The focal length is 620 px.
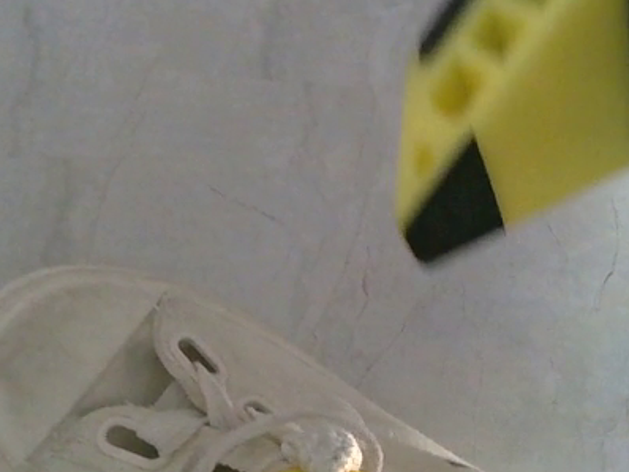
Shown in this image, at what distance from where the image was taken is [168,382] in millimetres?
203

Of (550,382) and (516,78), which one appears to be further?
(550,382)

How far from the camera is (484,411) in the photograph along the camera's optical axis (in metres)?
0.28

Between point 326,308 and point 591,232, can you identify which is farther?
point 591,232

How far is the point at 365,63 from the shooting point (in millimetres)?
372

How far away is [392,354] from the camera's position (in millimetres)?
282

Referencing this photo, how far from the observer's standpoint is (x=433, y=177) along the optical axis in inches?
4.36

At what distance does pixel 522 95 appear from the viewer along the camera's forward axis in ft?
0.36

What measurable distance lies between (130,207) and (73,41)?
102 millimetres

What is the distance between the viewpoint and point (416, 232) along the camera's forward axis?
0.12 meters

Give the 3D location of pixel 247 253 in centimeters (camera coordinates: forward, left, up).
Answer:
(28.8, 3.1, -0.8)

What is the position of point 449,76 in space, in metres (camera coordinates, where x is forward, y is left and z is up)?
(0.119, -0.026, 0.030)

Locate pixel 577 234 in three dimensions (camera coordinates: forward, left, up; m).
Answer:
(0.353, -0.150, 0.001)

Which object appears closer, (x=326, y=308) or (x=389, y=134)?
(x=326, y=308)

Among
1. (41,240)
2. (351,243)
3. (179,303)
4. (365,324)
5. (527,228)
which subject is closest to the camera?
(179,303)

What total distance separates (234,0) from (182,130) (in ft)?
0.34

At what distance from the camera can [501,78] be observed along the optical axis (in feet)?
0.35

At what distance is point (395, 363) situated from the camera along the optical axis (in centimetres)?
28.0

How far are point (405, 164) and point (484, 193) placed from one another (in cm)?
1.6

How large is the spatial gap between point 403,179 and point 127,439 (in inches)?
5.01

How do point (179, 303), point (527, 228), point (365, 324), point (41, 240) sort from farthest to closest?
point (527, 228) → point (365, 324) → point (41, 240) → point (179, 303)

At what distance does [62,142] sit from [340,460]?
249 millimetres

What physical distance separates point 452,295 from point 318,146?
0.343 ft
